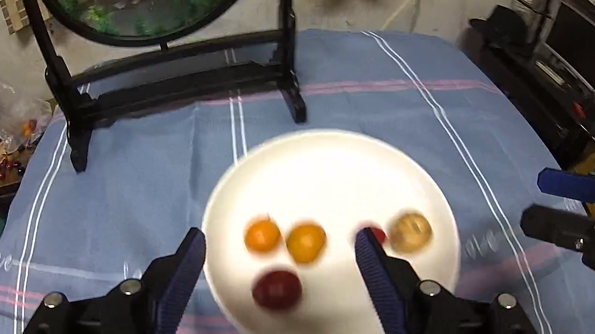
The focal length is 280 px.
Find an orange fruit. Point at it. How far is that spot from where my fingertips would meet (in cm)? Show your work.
Where the fingertips would meet: pixel (278, 231), depth ≈ 13.1 cm
Orange fruit: pixel (306, 241), depth ≈ 24.1 cm
Forward = object depth − fingertip depth = 24.1 − 13.1 = 11.0 cm
Right of the fingertips ≈ 2.4 cm
Down from the fingertips ≈ 3.8 cm
Straight-line distance = √(forward² + right² + down²) = √(11.0² + 2.4² + 3.8²) = 11.9 cm
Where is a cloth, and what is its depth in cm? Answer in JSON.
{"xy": [88, 231], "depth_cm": 27.7}
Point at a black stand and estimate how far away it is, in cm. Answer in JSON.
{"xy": [85, 114], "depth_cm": 36.4}
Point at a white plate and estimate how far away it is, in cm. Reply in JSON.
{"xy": [342, 180], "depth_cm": 31.8}
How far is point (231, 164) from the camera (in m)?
0.345
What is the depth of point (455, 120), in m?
0.379
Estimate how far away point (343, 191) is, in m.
0.310
